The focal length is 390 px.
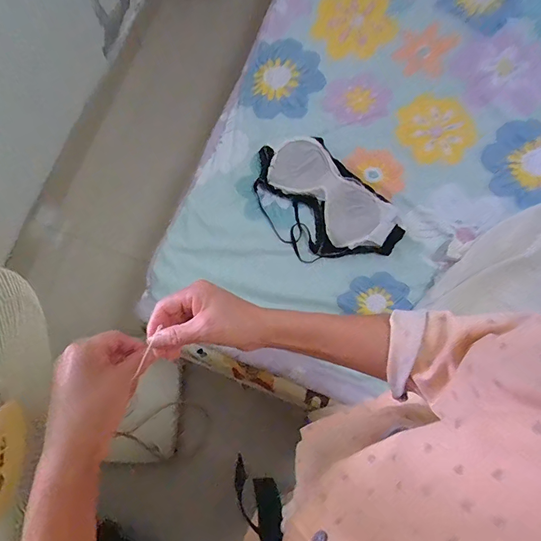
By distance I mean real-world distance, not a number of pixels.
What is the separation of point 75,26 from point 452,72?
118.0cm

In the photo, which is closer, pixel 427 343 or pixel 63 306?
pixel 427 343

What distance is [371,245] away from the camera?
77.9 cm

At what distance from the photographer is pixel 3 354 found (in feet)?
1.58

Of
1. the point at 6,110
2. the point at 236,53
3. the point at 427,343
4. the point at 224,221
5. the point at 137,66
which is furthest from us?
the point at 236,53

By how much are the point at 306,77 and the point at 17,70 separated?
973 millimetres

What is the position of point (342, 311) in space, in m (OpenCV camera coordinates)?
(0.144, 0.082, 0.770)

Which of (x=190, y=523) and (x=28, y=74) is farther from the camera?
(x=28, y=74)

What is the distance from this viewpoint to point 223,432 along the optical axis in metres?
1.20

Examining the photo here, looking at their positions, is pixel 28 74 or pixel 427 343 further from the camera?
pixel 28 74

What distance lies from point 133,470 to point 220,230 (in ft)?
2.51

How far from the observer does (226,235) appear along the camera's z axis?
2.725 ft

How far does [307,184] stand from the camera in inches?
32.10

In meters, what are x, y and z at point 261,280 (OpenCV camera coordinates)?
(-0.018, 0.021, 0.810)

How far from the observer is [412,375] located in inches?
14.29

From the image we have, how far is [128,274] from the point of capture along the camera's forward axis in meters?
1.32

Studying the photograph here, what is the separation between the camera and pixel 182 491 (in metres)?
1.14

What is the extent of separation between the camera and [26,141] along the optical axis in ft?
4.21

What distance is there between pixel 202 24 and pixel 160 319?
67.42 inches

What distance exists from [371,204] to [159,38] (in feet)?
4.74

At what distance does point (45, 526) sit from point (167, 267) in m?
0.59

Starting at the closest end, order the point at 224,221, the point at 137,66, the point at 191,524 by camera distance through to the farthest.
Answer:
the point at 224,221 → the point at 191,524 → the point at 137,66

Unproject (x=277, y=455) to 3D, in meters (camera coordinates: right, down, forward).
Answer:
(0.020, 0.571, 1.198)
